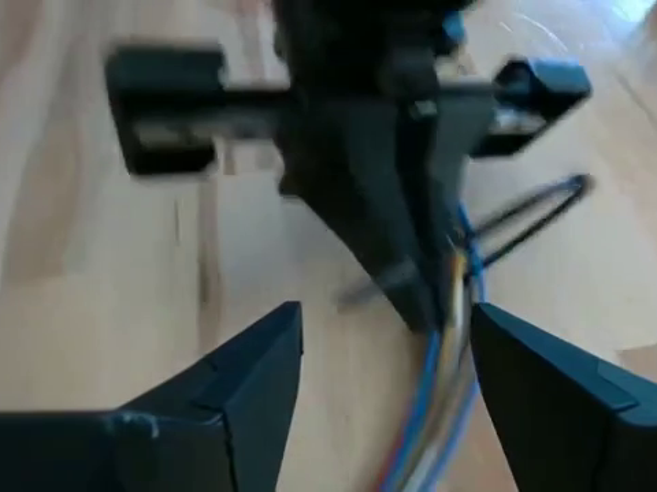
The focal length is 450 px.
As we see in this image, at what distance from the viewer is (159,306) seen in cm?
19.7

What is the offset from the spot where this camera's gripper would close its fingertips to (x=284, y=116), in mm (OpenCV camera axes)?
(-30, -61, 37)

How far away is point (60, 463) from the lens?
0.035m

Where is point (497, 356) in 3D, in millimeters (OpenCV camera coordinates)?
(34, 22, 88)

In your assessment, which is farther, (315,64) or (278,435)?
(315,64)

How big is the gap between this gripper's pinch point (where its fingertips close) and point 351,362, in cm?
8.1

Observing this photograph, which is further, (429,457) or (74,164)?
(74,164)

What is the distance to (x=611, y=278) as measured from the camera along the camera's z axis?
20.0cm

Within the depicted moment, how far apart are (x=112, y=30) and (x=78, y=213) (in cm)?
14.5

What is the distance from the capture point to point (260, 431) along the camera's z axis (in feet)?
0.229

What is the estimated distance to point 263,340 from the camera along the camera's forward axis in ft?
0.260

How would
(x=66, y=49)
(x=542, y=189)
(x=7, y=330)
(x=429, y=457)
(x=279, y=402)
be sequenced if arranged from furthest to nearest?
(x=66, y=49), (x=542, y=189), (x=7, y=330), (x=429, y=457), (x=279, y=402)

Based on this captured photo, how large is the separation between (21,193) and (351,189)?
0.182 metres

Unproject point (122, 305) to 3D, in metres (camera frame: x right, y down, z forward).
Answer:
(-0.090, 0.026, 0.198)

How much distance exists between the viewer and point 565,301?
0.638ft

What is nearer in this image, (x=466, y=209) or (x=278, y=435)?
(x=278, y=435)

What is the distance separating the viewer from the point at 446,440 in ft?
0.549

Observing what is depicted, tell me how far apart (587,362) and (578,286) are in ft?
0.477

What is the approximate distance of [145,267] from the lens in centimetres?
20.7

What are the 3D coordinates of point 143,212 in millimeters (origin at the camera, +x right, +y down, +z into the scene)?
(-91, -17, 222)

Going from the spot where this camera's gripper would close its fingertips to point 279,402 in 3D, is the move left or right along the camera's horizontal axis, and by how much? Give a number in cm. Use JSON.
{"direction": "left", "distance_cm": 2.4}

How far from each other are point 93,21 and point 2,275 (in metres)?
0.188

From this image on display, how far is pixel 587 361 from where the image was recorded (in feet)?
0.237

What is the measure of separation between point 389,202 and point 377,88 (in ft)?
0.126

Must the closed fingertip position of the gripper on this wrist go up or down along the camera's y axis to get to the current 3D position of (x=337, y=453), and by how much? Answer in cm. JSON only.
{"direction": "down", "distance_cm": 6.0}

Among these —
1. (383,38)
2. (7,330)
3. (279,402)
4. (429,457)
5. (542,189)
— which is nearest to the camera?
(279,402)

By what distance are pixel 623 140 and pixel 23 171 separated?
32.6cm
